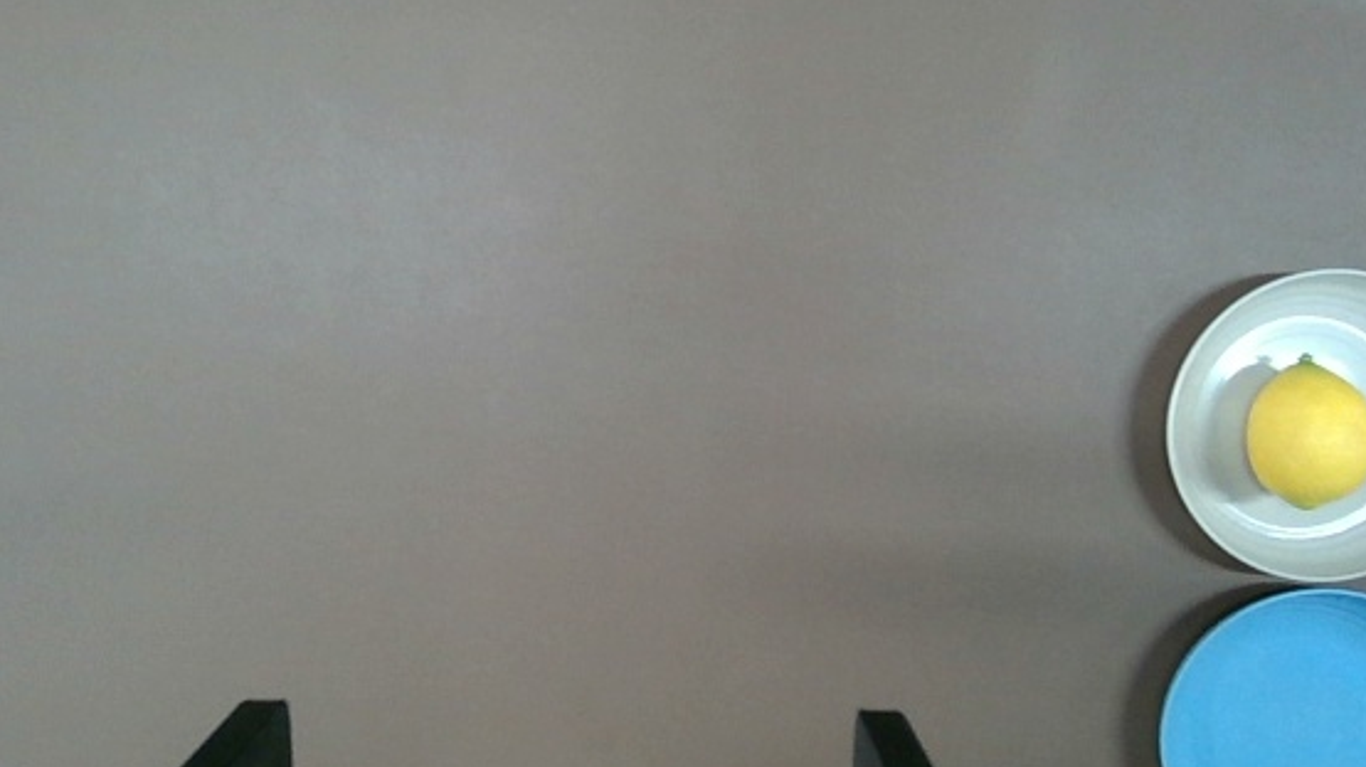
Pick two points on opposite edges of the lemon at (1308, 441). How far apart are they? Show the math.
Real span ≈ 7.6 cm
Edge pixels: (1274, 493), (1348, 382)
Span in pixels = √((1348 − 1274)² + (493 − 382)²) = 133 px
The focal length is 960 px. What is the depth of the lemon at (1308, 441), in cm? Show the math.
Distance = focal length × real span ÷ span in pixels = 960 × 7.6 ÷ 133 = 54.9 cm
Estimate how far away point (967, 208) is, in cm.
61.4
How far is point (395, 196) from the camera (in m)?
0.626
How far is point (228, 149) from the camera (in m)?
0.627
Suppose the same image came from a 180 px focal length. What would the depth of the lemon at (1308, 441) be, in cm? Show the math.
Distance = focal length × real span ÷ span in pixels = 180 × 7.6 ÷ 133 = 10.3 cm
